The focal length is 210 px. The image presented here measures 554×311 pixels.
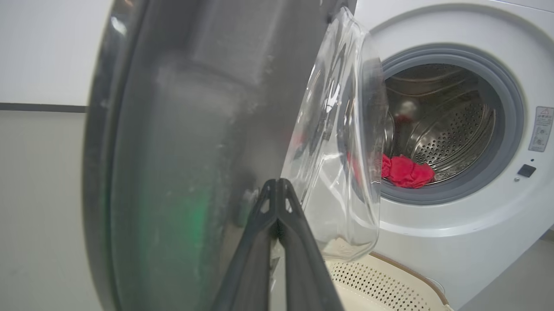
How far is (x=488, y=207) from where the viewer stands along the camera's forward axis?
43.0cm

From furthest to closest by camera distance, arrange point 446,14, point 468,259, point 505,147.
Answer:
point 468,259, point 505,147, point 446,14

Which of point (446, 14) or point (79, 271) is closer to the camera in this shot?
point (446, 14)

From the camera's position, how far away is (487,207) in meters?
0.430

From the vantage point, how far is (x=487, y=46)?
30.8 centimetres

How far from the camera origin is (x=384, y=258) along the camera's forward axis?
567mm

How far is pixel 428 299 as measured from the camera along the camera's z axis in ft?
1.665

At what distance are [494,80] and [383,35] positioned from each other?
197 mm

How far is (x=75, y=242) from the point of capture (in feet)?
1.839

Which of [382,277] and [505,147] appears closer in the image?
[505,147]

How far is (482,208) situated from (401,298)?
0.318 meters

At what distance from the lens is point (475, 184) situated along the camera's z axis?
1.396 feet

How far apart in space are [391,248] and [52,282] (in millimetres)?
852

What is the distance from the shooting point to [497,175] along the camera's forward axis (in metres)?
0.406

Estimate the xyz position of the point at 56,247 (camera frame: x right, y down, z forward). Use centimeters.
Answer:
(-60.6, 21.9, 54.1)

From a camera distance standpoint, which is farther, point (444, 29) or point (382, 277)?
point (382, 277)

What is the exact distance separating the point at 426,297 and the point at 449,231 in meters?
0.184

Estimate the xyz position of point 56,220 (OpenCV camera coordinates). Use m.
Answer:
(-0.672, 0.161, 0.602)

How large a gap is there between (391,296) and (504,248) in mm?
296

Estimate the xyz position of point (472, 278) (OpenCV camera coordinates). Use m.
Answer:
(0.474, 0.272, 0.491)

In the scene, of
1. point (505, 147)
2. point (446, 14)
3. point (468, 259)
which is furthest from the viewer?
point (468, 259)

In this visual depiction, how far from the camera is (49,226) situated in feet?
1.902

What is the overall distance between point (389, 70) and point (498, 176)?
30.7cm
